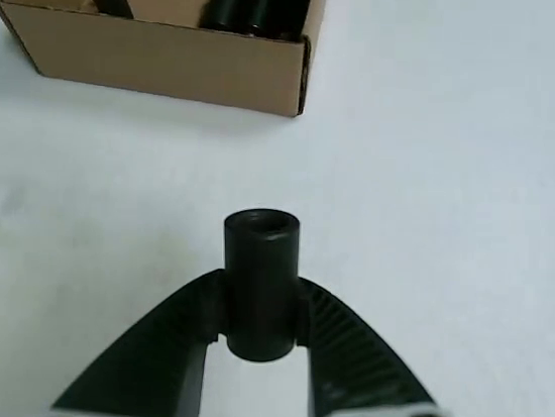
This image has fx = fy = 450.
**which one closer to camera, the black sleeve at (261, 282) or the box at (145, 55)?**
the black sleeve

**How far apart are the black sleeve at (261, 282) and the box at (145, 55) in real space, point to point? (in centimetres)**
16.0 cm

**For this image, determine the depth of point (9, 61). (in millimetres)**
263 mm

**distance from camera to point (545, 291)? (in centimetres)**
20.9 cm

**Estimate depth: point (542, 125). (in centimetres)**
25.2 cm

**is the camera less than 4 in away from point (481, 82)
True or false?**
false

